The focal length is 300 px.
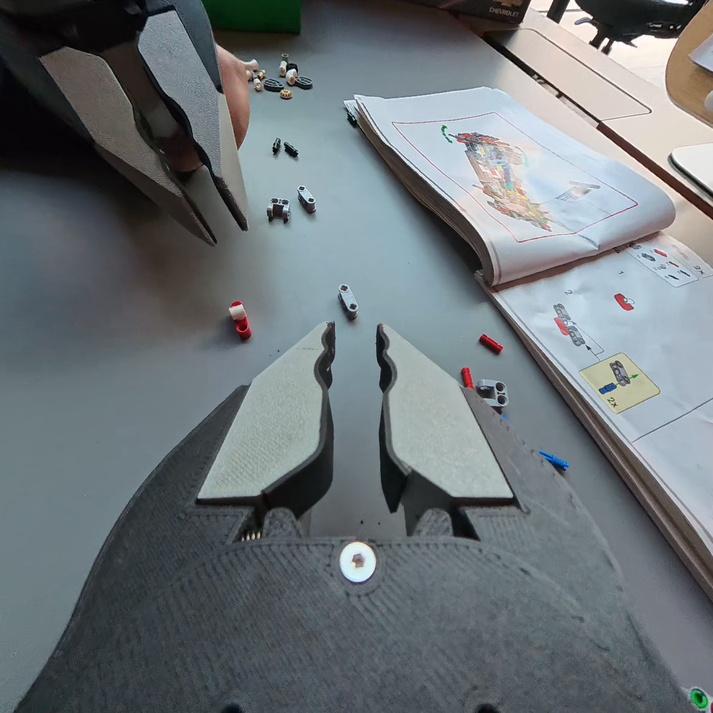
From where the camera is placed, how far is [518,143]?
0.982 feet

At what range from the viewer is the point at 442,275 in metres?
0.224

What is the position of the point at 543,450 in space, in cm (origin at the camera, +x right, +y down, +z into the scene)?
(10.6, 5.3, 16.9)

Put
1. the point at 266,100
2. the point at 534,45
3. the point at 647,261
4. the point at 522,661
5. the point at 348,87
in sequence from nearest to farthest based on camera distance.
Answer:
the point at 522,661
the point at 647,261
the point at 266,100
the point at 348,87
the point at 534,45

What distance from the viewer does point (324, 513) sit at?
0.478 feet

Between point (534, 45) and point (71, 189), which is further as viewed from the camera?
point (534, 45)

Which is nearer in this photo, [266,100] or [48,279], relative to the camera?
[48,279]

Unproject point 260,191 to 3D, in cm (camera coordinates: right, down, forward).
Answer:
(-8.0, -13.8, 24.9)

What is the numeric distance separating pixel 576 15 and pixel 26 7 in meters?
3.245

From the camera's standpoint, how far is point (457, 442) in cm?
7.6

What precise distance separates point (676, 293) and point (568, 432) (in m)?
0.156

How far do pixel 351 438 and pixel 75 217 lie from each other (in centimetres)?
25.5

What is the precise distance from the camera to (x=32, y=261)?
0.197 meters

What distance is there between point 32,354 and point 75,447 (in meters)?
0.066

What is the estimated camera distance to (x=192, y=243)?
217mm

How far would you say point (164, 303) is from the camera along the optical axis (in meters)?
0.192

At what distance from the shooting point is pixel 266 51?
36.3 centimetres
